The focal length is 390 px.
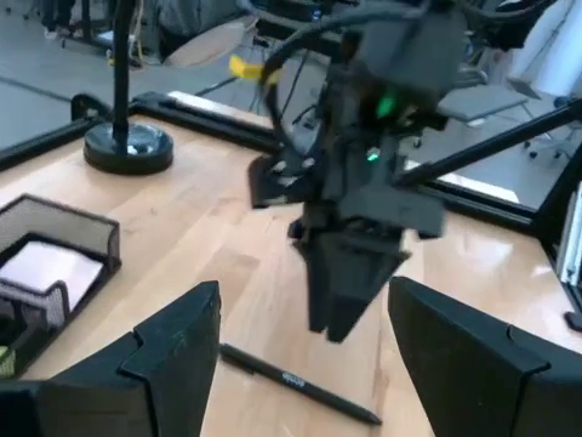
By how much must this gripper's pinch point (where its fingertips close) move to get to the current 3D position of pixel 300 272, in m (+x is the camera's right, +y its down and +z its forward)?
(0.006, 0.040, 0.329)

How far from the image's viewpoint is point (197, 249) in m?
0.434

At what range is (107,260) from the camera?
0.366 m

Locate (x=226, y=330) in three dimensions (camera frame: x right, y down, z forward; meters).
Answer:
(-0.059, 0.100, 0.348)

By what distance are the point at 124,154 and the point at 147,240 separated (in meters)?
0.163

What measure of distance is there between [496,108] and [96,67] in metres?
3.778

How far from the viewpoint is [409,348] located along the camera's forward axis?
9.5 centimetres

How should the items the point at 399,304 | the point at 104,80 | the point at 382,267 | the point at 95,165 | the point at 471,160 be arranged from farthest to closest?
1. the point at 104,80
2. the point at 471,160
3. the point at 95,165
4. the point at 382,267
5. the point at 399,304

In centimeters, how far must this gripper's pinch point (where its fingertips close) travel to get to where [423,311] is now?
3.4

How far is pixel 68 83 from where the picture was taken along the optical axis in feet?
10.581

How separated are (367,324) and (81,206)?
13.83 inches

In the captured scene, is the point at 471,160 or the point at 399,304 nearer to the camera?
the point at 399,304

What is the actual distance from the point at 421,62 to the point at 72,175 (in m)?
0.456

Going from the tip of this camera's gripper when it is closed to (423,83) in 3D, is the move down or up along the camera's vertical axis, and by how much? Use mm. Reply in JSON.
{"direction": "up", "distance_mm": 98}

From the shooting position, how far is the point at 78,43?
4309 millimetres

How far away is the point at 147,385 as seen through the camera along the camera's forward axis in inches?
2.26

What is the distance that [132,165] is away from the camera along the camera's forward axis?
52.7cm

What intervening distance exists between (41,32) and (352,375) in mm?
5549

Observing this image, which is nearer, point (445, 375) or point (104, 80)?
point (445, 375)

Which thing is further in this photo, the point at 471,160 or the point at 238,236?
the point at 471,160

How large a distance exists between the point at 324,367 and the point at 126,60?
47.4 cm

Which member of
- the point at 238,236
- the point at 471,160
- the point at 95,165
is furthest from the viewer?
the point at 471,160

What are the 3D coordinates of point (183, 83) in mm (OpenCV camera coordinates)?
(-1019, -1278, 3659)

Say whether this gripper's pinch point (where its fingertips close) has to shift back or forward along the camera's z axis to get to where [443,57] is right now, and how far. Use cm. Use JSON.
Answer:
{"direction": "forward", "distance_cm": 12.1}

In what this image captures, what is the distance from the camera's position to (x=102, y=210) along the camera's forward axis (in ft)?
1.489

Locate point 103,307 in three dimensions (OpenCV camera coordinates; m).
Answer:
(-0.167, 0.079, 0.337)

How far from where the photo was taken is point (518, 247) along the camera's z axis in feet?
1.979
